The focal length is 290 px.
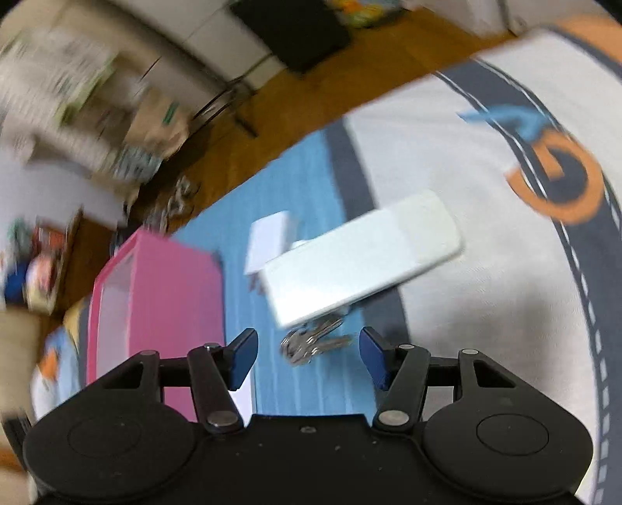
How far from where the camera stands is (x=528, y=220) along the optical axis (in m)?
0.147

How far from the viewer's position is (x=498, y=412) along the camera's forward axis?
0.051 meters

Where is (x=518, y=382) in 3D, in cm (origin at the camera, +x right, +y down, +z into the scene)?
(6.0, 3.1, 6.1)

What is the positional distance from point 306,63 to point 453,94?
48.12 inches

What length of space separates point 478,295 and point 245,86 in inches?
63.48

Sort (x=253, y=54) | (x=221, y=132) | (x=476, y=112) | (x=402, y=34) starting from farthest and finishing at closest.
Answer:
(x=221, y=132), (x=253, y=54), (x=402, y=34), (x=476, y=112)

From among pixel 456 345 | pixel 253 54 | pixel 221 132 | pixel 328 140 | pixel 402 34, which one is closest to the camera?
pixel 456 345

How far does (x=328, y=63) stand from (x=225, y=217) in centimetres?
116.3

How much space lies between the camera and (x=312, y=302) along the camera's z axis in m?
0.187

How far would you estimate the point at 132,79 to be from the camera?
1.073 metres

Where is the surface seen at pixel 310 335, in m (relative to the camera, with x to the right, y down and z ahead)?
(0.003, 0.049, 0.218)

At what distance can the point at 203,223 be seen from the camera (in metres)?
0.393

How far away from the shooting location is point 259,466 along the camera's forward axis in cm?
4.4

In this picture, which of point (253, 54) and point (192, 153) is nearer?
point (253, 54)

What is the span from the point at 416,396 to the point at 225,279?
0.916 feet

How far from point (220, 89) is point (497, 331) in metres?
1.800

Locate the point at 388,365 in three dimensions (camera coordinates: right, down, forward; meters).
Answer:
(0.028, 0.032, 0.092)

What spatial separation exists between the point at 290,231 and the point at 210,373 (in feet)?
0.642

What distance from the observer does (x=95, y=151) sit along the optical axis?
93.2 centimetres

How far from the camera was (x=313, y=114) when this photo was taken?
101.5cm

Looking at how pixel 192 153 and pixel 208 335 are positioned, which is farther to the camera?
pixel 192 153

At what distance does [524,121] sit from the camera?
156 millimetres

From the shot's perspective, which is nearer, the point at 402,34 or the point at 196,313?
the point at 196,313
